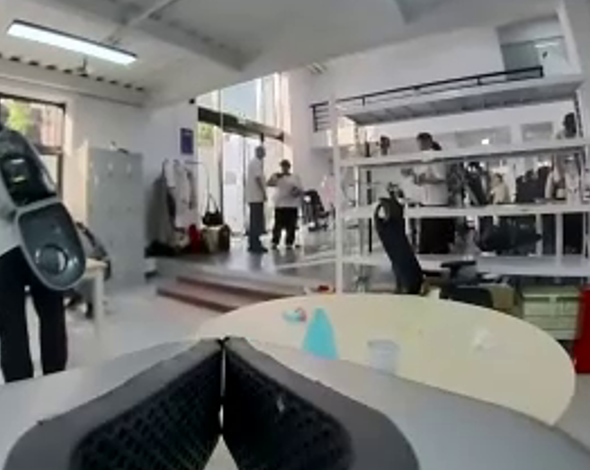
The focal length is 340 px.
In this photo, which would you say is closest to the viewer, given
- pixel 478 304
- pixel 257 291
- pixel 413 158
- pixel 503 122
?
pixel 478 304

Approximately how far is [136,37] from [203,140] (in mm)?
2641

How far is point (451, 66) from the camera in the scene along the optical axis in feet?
23.851

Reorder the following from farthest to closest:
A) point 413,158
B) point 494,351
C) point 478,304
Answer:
point 413,158
point 478,304
point 494,351

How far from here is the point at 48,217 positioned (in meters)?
1.328

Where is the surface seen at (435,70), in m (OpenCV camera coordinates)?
(3.461, -3.726, 7.432)

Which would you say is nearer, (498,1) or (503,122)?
(498,1)

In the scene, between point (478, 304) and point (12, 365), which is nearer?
point (12, 365)

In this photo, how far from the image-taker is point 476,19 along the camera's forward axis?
2553mm

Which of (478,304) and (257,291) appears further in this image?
(257,291)

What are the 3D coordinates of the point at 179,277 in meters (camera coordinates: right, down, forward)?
(-1.587, 0.629, 4.573)

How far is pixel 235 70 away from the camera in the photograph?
3677 millimetres

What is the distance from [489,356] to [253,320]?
0.702 m

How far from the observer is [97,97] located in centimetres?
397.4

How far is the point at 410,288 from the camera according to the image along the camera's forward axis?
220.0 cm

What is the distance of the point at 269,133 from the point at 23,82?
4.113 m

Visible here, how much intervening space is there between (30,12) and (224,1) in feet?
6.036

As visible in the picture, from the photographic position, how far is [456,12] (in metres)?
2.611

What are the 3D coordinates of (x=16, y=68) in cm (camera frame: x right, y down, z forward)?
(-327.6, -194.4, 287.4)

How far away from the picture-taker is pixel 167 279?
4.562 metres

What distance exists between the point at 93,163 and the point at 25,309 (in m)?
2.776

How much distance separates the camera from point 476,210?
7.910 feet

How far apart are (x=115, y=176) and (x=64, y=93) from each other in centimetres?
143.8
